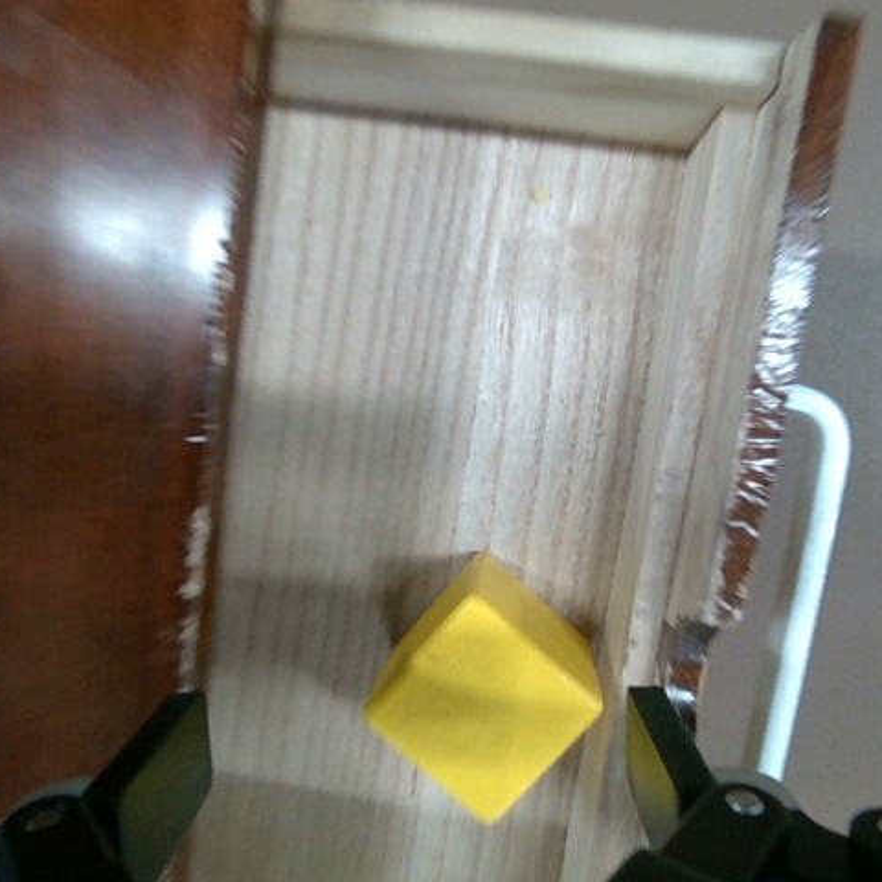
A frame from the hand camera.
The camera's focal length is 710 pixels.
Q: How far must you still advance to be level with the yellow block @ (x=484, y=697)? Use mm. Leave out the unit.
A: 26
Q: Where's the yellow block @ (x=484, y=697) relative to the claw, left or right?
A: right
